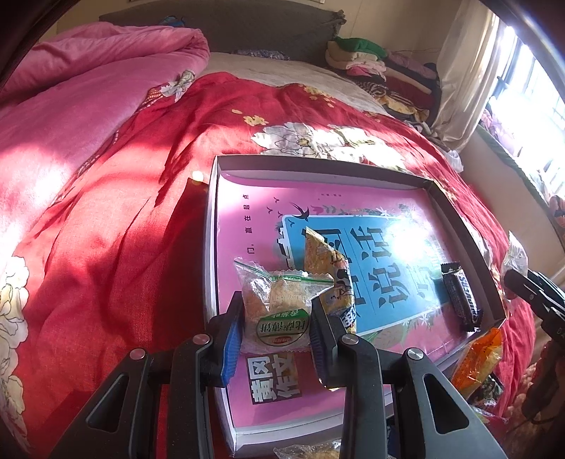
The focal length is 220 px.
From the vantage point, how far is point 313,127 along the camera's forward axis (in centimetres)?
33.1

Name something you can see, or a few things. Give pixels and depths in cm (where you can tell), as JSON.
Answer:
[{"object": "dark bar", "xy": [458, 296], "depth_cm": 16.2}, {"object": "yellow packet", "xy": [324, 261], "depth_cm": 14.5}, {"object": "orange packet", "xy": [476, 356]}, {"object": "green-labelled cake packet", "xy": [278, 307], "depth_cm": 9.0}, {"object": "red bedspread", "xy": [106, 219], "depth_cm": 14.2}, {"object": "pink box floor", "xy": [247, 208], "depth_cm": 19.1}]

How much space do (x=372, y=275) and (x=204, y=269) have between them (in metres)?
0.135

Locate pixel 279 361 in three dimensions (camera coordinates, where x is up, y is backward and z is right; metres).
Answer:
(-0.076, -0.124, 0.001)

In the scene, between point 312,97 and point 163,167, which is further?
point 312,97

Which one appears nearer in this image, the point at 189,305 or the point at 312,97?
the point at 189,305

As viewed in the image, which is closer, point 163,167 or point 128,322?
point 128,322

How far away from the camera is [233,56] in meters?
0.983

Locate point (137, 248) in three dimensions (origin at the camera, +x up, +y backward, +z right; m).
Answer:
(-0.004, -0.140, -0.106)

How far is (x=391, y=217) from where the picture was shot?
0.743ft

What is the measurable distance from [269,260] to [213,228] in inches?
1.91

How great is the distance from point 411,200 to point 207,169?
0.259 metres

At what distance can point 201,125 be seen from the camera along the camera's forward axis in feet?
0.844

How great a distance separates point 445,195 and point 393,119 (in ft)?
1.479

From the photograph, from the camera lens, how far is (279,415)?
0.336ft

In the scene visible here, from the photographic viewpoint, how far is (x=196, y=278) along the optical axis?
142 millimetres

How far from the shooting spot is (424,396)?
0.043m

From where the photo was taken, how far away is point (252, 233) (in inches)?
6.99
